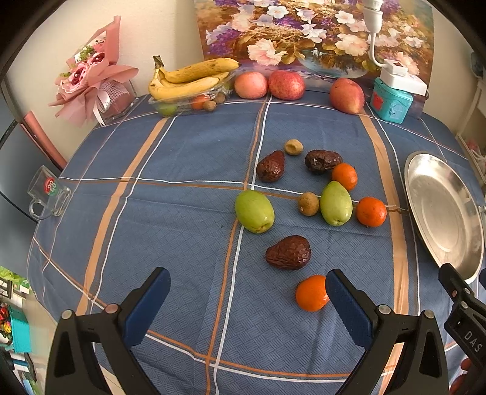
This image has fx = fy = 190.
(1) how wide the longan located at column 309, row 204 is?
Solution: 1.0 inches, roughly.
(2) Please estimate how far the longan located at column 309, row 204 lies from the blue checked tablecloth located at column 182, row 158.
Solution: Just about 8.0 inches.
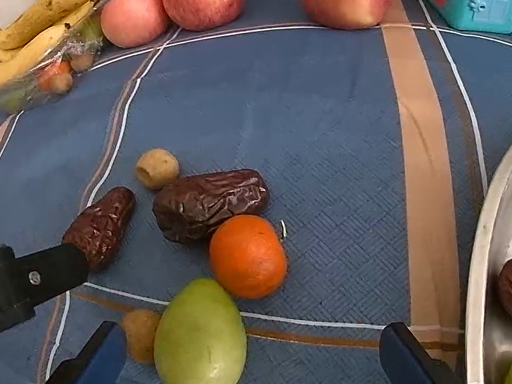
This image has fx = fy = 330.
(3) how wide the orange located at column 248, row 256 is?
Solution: 1.2 inches, roughly.
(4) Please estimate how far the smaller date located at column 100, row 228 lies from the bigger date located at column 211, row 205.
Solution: Just about 2.6 inches.
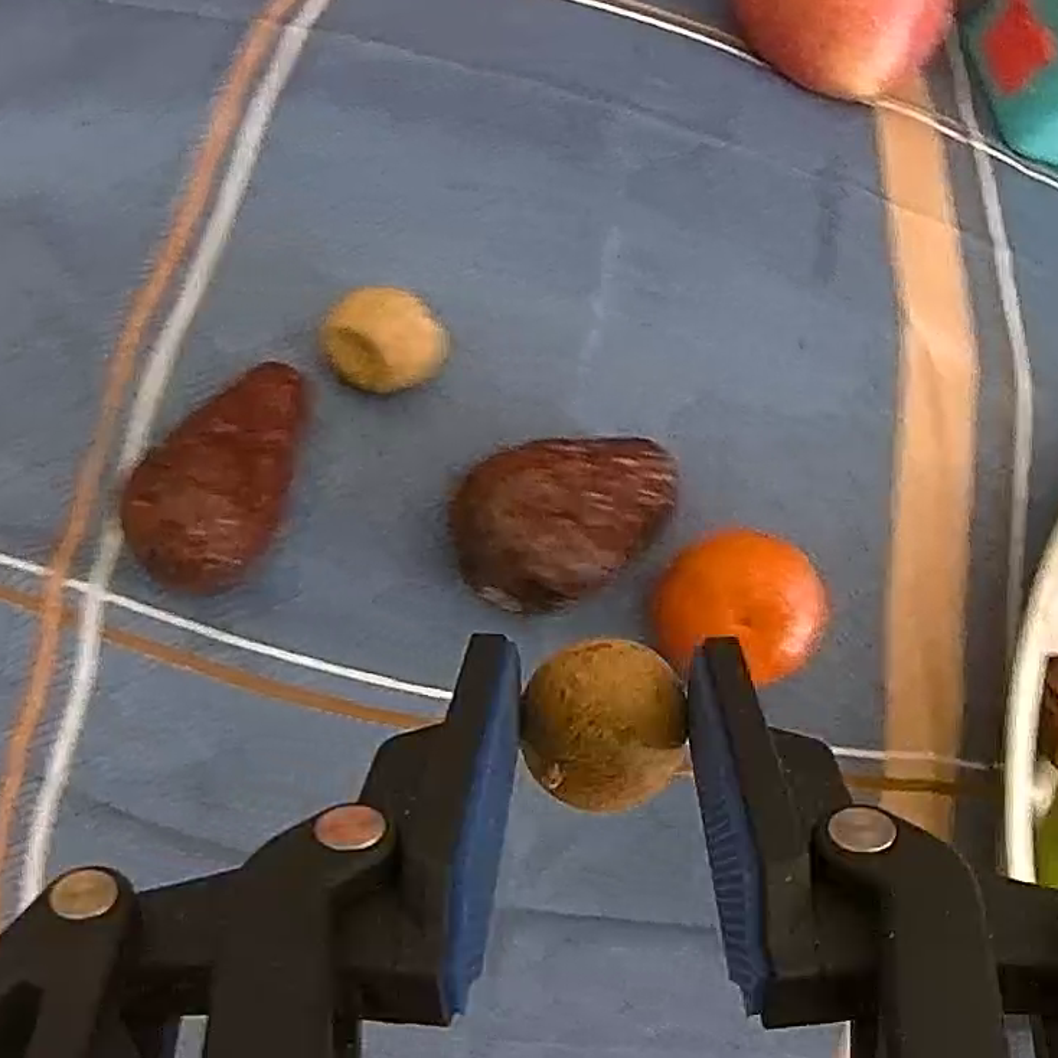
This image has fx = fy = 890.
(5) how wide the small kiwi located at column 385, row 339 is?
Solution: 1.0 inches, roughly.
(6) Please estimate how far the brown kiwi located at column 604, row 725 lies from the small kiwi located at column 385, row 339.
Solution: Just about 4.2 inches.
